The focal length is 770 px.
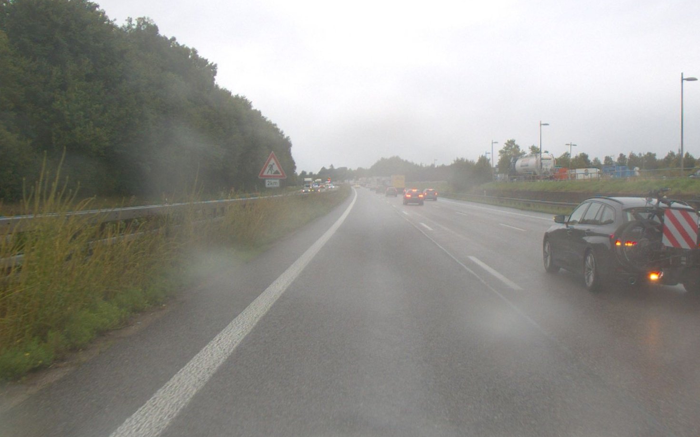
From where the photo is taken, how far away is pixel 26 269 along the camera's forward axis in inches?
299

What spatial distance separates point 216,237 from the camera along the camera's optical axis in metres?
16.2

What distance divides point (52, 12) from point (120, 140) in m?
13.8

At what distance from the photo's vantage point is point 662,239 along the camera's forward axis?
9759 millimetres

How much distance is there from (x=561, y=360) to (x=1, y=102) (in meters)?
59.7

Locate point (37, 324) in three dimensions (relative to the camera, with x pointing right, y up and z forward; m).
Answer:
(-2.91, -0.94, 7.40)

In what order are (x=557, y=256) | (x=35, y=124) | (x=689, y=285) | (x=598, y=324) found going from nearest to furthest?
(x=598, y=324)
(x=689, y=285)
(x=557, y=256)
(x=35, y=124)

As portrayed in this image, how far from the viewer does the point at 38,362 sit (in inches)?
259

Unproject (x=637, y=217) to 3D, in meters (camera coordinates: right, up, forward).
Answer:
(3.72, 0.01, 9.83)

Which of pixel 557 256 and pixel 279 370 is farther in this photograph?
pixel 557 256

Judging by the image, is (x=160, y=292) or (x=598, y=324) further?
(x=160, y=292)

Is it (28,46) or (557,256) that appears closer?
(557,256)

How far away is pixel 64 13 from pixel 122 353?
74650 mm

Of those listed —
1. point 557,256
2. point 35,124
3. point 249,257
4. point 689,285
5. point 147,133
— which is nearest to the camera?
point 689,285

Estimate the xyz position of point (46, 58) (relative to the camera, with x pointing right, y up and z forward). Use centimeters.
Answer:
(-2707, 1361, 6975)

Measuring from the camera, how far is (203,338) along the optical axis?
8.07m

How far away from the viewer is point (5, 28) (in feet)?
232

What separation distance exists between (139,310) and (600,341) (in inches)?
219

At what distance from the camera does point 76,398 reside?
5833 mm

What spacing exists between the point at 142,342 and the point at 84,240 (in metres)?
2.11

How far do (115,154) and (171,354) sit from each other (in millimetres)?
76684

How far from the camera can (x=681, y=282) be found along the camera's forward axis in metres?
9.79

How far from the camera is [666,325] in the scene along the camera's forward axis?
888 cm
